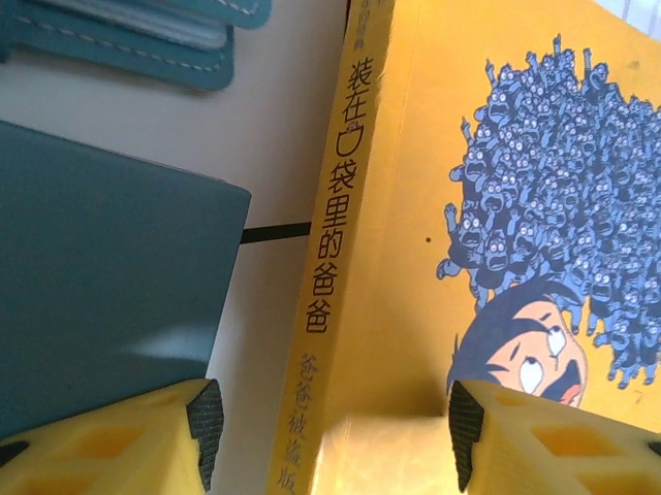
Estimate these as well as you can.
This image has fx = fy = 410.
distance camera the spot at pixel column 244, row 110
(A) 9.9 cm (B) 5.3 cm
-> A
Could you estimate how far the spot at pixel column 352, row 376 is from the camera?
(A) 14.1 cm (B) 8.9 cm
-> B
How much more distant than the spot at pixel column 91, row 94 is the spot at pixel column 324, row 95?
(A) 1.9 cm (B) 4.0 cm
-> B
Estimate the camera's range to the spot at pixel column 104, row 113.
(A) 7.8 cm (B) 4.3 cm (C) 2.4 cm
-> A
